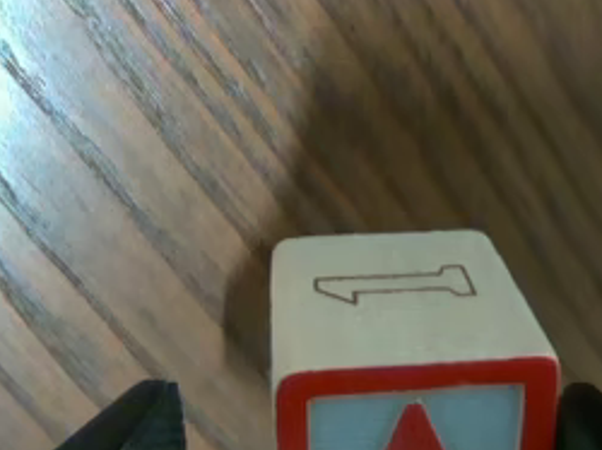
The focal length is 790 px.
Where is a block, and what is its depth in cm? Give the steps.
Location: (415, 362)
Edges: (276, 407), (555, 399)
Apparent size = √((555 − 276)² + (407 − 399)²) = 279 px
Actual size ≈ 2.9 cm
Distance from the camera = focal length × actual size / apparent size = 790 × 2.9 / 279 = 8.2 cm
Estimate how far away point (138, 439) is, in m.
0.079
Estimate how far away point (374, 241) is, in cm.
10.5
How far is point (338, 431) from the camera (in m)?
0.081
